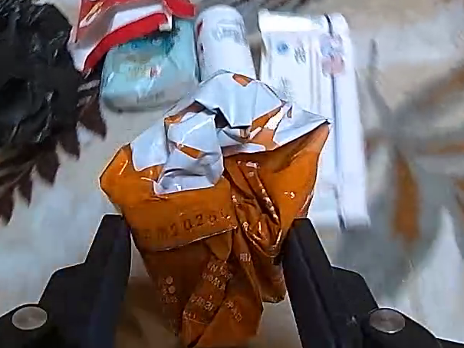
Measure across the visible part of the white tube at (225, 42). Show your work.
Real size ≈ 2.8 cm
Endpoints: (195, 45), (246, 40)
Apparent size = √((246 - 195)² + (45 - 40)²) = 51 px
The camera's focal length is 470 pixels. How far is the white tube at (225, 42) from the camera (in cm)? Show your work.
Distance from the camera = focal length · real size / apparent size = 470 · 2.8 / 51 = 25.8 cm
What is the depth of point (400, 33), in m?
0.262
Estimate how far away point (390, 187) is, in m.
0.199
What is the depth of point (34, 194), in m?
0.245
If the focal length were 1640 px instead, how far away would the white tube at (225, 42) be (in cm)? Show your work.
Distance from the camera = focal length · real size / apparent size = 1640 · 2.8 / 51 = 90.0 cm
